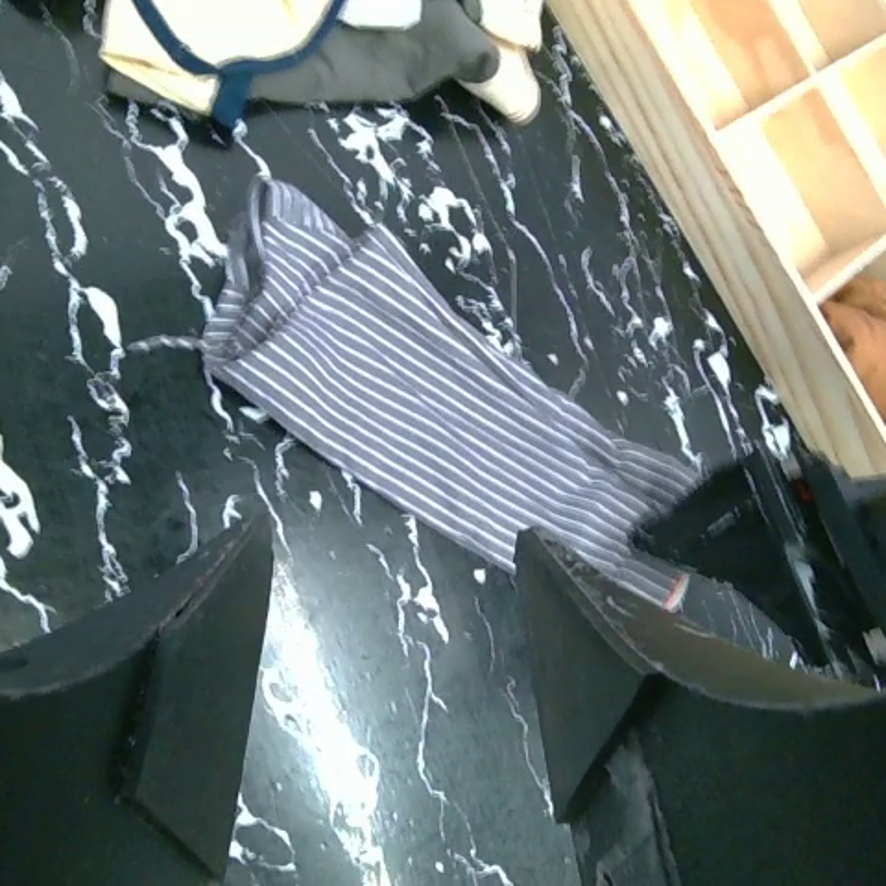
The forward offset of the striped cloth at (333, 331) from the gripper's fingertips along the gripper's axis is 18.5 centimetres.
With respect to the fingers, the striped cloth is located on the left.
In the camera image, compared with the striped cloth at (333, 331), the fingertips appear lower.
